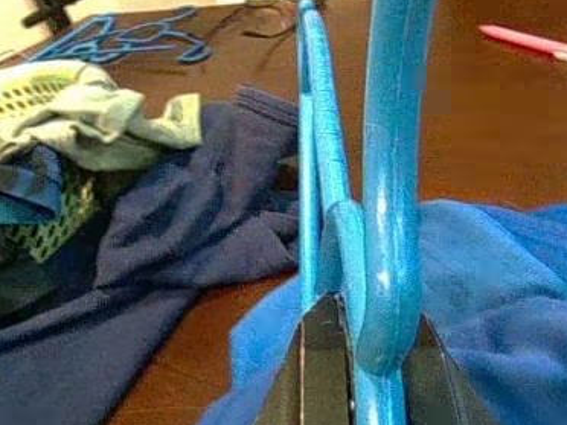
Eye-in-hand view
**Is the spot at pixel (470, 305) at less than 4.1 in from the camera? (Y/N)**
N

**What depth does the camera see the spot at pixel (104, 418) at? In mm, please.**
It's about 285 mm away.

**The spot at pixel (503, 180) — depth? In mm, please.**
Around 335 mm.

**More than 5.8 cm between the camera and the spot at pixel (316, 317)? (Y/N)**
Y

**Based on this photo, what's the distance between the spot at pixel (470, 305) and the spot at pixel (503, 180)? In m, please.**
roughly 0.145 m

